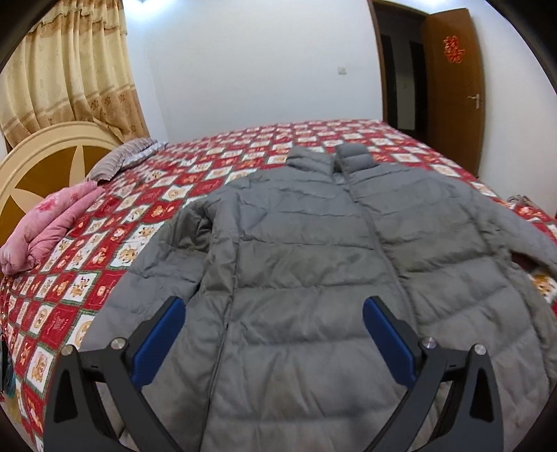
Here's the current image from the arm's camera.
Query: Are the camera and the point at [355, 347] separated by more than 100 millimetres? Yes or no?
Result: yes
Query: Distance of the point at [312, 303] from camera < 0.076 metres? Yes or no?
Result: no
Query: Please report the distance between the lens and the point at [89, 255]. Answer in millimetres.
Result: 359 millimetres
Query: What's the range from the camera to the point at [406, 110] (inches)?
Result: 115.5 inches
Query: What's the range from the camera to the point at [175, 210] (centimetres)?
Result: 46.4 centimetres
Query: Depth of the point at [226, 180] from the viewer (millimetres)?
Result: 524 millimetres
